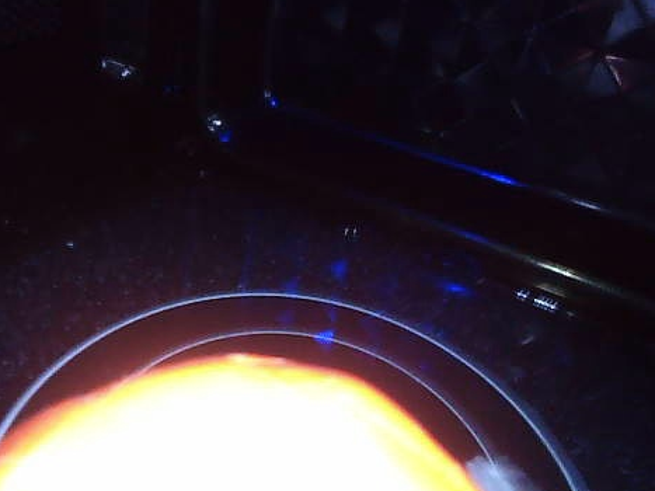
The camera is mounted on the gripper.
Q1. What is the distance between the camera and the point at [589, 211] (cm)? Answer in JSON.
A1. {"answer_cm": 29.6}

Q2. the depth at the point at [337, 112] (cm)? Answer in JSON.
A2. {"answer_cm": 33.2}

Q3. Camera distance of the point at [281, 18] (cm)? Answer in JSON.
A3. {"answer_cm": 32.3}

